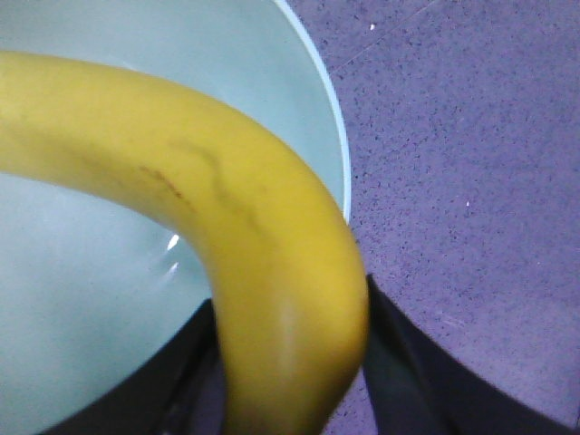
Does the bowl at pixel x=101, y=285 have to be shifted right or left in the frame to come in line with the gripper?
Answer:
Right.
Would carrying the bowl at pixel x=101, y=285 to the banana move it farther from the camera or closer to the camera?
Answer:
Closer.
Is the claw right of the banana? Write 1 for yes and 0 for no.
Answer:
1
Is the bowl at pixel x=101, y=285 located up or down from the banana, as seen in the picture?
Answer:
Down.
